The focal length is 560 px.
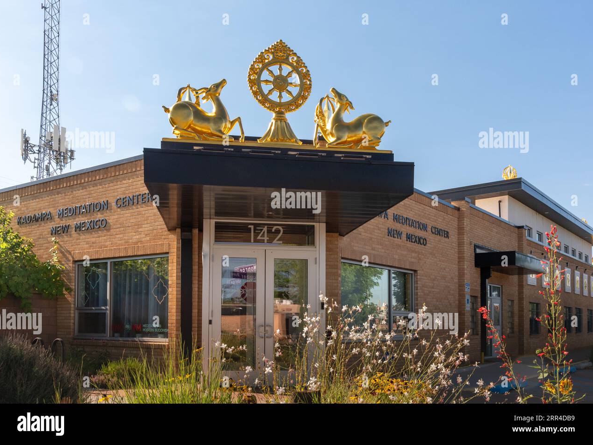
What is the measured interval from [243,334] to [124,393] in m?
4.05

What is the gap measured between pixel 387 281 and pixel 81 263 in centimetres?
774

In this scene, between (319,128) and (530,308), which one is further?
(530,308)

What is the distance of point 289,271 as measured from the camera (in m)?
10.9

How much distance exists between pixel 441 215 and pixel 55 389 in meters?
13.4

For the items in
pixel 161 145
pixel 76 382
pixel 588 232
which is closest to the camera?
pixel 76 382

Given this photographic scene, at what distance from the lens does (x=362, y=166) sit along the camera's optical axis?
317 inches

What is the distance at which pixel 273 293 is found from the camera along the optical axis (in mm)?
10718

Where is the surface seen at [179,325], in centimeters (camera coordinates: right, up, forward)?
(-242, -212, 1161)

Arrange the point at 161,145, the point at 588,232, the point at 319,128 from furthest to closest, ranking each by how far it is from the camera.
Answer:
the point at 588,232, the point at 319,128, the point at 161,145

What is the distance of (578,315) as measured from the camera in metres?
32.6

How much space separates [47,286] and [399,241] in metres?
8.85

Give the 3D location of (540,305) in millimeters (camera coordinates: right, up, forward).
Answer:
(10703, -3652, 24759)

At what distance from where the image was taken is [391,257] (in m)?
14.6

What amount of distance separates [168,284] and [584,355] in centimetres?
1925

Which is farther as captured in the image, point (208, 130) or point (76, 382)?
point (208, 130)

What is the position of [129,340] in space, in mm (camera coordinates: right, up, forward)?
(-3659, -2585, 12341)

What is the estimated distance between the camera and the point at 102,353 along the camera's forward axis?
1233cm

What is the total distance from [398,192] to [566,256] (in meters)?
27.0

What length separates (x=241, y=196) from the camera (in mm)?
8616

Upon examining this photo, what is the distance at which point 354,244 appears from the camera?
43.7 ft

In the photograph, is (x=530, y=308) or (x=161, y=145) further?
(x=530, y=308)

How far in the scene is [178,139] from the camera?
28.0 feet
